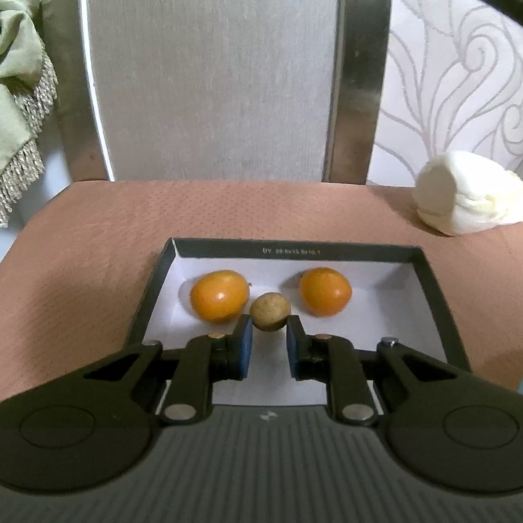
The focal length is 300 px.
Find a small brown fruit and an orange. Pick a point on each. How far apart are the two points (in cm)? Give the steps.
Small brown fruit: pixel (271, 309), depth ≈ 14.5 cm
Orange: pixel (325, 291), depth ≈ 17.7 cm
Difference in the image plane ≈ 3.3 cm
Depth difference = 17.7 - 14.5 = 3.2 cm
Distance = √(difference in the image plane² + depth difference²) = √(3.3² + 3.2²) = 4.6 cm
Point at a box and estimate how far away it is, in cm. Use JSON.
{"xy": [398, 300], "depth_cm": 19.7}
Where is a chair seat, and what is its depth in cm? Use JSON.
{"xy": [59, 304], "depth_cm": 19.2}
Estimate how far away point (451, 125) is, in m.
0.383
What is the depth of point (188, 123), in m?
0.314
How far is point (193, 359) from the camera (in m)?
0.086
